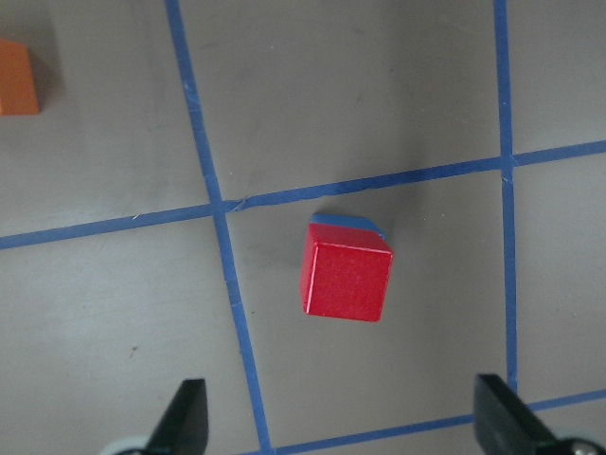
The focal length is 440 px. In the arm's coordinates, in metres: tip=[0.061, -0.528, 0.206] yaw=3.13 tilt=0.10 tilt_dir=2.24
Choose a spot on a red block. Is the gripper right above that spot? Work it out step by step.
Red block: at (346, 269)
Going straight down, the gripper lands at: (313, 286)
Gap right in the picture ~ 0.020 m
Gap up in the picture ~ 0.010 m
Picture right, in the arm's axes = (cos(yaw), sin(yaw)) = (cos(3.13), sin(3.13)) = (-1.000, 0.012)
Picture up, in the arm's axes = (-sin(yaw), cos(yaw)) = (-0.012, -1.000)
Move = gap right * picture right + gap up * picture up = 0.020 * (-1.000, 0.012) + 0.010 * (-0.012, -1.000) = (-0.020, -0.010) m
Target = tip + move = (0.061, -0.528) + (-0.020, -0.010) = (0.041, -0.538) m
Distance to move = sqrt((-0.020)**2 + (-0.010)**2) = 0.022 m
Lined up (within 0.02 m)? 0.022 >= 0.02, so no
